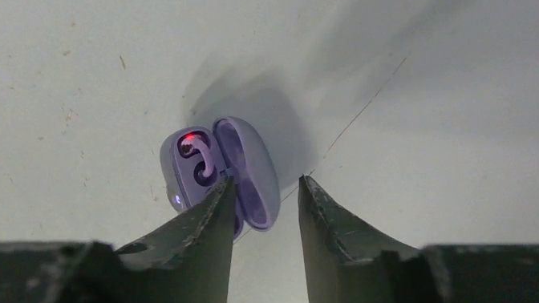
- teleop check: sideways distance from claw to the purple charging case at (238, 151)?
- Left: 1.4cm.
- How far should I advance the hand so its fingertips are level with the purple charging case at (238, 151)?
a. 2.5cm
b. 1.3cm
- a
